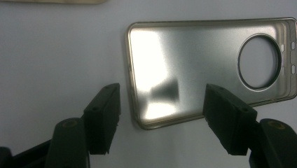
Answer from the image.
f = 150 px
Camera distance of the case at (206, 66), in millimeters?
It's roughly 138 mm from the lens.
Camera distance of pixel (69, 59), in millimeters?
It's roughly 106 mm from the lens.
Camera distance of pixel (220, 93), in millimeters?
It's roughly 83 mm from the lens.
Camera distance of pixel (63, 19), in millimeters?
It's roughly 102 mm from the lens.
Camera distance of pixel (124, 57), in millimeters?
It's roughly 117 mm from the lens.
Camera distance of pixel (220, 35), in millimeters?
It's roughly 140 mm from the lens.
